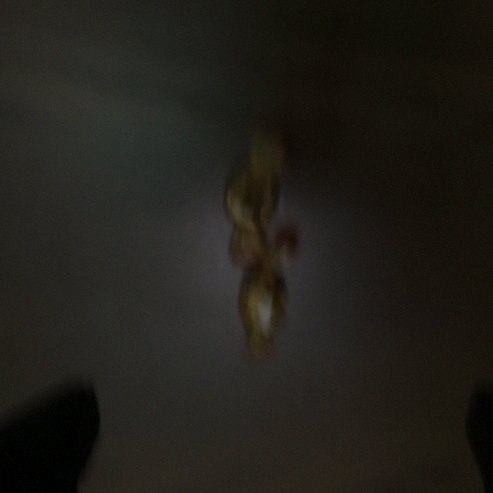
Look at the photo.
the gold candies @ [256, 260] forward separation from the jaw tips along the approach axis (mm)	95
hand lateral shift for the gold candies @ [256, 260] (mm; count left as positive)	+15
